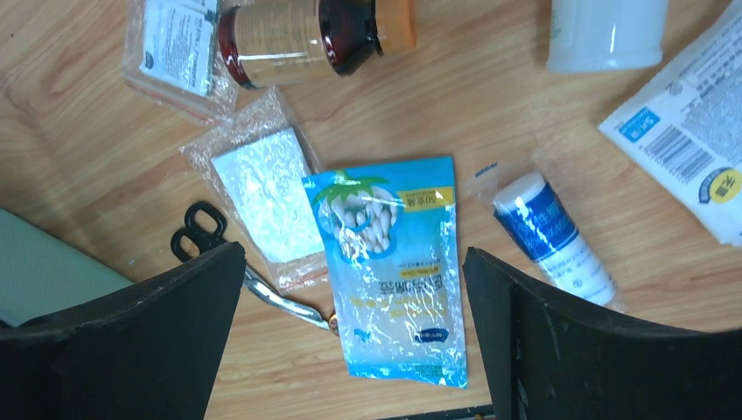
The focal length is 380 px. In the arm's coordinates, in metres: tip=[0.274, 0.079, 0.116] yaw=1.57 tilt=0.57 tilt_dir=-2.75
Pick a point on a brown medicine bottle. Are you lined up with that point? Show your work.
Brown medicine bottle: pixel (292, 41)
Spot straight below the gripper: (395, 186)
Gap right in the image ≈ -0.046 m
Gap up in the image ≈ 0.082 m
Image right, in the arm's axes = (cos(yaw), sin(yaw)) = (cos(1.57), sin(1.57)) = (0.001, 1.000)
Image up, in the arm's axes = (-sin(yaw), cos(yaw)) = (-1.000, 0.001)
Move = gap right · image right + gap up · image up = -0.046 · (0.001, 1.000) + 0.082 · (-1.000, 0.001) = (-0.082, -0.046) m
New position = tip + move = (0.274, 0.079) + (-0.082, -0.046) = (0.192, 0.033) m
Distance to move = √((-0.082)² + (-0.046)²) = 0.094 m
Lined up (within 0.02 m)? 0.094 ≥ 0.02, so no
